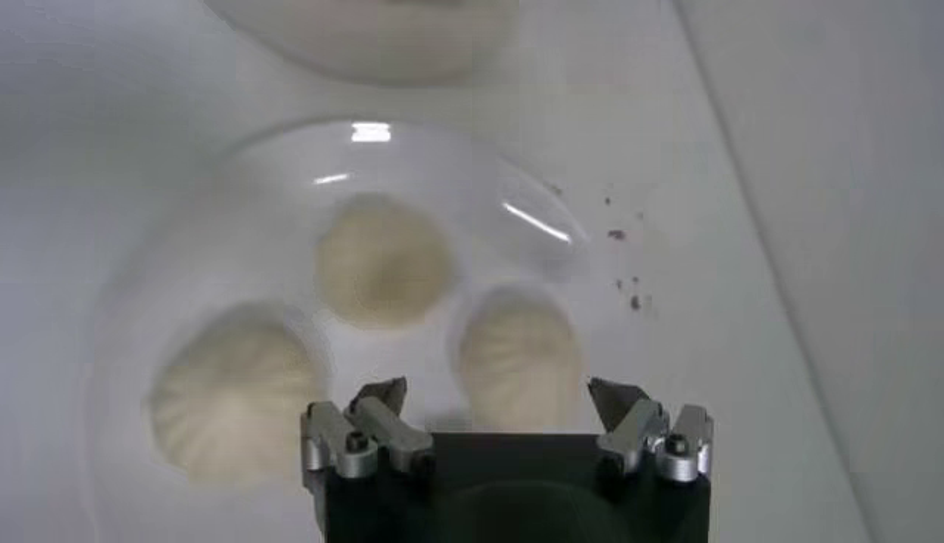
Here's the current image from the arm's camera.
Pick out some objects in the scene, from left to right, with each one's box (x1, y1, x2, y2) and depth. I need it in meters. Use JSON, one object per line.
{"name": "clear plate", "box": [84, 121, 633, 543], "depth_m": 0.288}
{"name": "white steamed bun", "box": [149, 325, 323, 484], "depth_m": 0.225}
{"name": "white steamed bun", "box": [316, 195, 453, 328], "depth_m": 0.318}
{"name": "white steamed bun", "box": [459, 295, 583, 432], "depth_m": 0.328}

